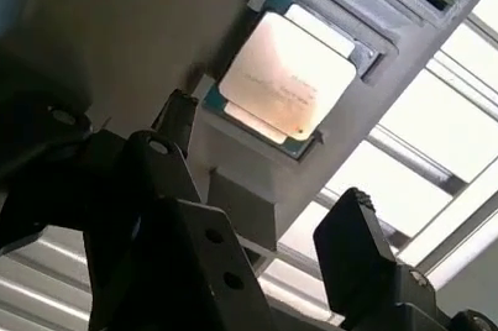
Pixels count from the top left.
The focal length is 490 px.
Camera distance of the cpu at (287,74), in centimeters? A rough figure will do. 18 cm
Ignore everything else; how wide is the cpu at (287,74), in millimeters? 43 mm
